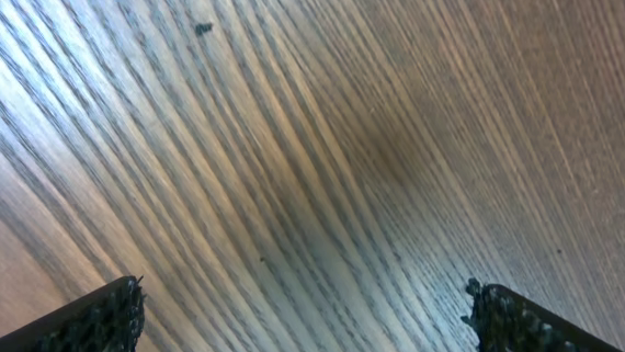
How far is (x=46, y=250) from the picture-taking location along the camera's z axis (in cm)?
12.7

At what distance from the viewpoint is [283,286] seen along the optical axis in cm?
13.4

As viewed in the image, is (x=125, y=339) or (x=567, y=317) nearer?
(x=125, y=339)

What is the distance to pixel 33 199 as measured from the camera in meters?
0.12

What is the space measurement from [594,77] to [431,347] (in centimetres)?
11.6

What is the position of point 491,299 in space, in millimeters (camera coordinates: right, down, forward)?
(48, 33, 93)

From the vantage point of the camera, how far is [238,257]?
130 mm

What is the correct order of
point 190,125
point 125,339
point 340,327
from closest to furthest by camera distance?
point 125,339 → point 190,125 → point 340,327

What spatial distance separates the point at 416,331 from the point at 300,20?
12.4cm

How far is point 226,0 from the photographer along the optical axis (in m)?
0.10

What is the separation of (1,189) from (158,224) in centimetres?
5.2

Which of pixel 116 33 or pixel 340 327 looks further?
pixel 340 327

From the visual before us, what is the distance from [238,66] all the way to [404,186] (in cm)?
6.7

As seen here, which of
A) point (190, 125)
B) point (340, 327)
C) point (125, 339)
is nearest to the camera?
point (125, 339)

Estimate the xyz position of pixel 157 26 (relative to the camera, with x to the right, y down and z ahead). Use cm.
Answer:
(-4.6, -4.4, 10.4)

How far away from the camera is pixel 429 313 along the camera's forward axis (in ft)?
0.46

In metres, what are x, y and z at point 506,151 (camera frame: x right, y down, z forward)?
(0.066, -0.008, 0.120)

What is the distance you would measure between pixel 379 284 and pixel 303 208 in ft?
0.14

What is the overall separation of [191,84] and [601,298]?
0.576ft

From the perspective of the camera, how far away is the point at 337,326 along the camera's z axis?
141 mm

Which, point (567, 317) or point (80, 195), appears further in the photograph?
point (567, 317)

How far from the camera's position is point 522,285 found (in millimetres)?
138

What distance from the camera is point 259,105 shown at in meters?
0.11
